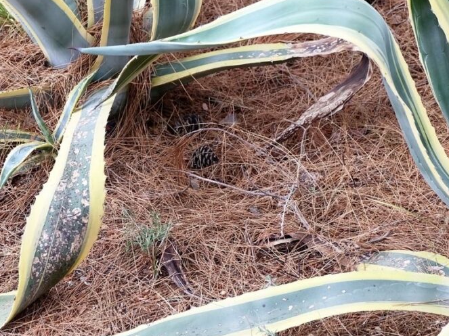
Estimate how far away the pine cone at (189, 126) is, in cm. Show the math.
Edges: (173, 129), (201, 120)
Physical size: about 10.0 cm
Size in the image = sqrt((201 - 173)^2 + (129 - 120)^2) = 29 px
Focal length: about 670 px
Depth = focal length * physical size / size in the image = 670 * 10.0 / 29 = 231.0 cm
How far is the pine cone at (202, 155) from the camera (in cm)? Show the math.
Edges: (190, 159), (218, 159)
Physical size: about 8.9 cm
Size in the image = 218 - 190 = 28 px
Depth = focal length * physical size / size in the image = 670 * 8.9 / 28 = 213.0 cm
